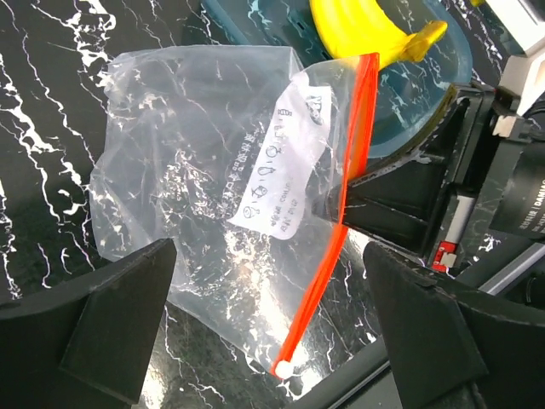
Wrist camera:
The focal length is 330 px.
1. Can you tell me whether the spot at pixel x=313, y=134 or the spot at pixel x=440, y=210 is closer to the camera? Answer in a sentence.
Out of the spot at pixel x=313, y=134 and the spot at pixel x=440, y=210, closest to the camera is the spot at pixel x=440, y=210.
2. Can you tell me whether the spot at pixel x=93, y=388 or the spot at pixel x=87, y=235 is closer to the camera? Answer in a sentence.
Out of the spot at pixel x=93, y=388 and the spot at pixel x=87, y=235, closest to the camera is the spot at pixel x=93, y=388.
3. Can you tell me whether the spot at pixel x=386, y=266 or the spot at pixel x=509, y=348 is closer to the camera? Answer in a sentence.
Out of the spot at pixel x=386, y=266 and the spot at pixel x=509, y=348, closest to the camera is the spot at pixel x=509, y=348.
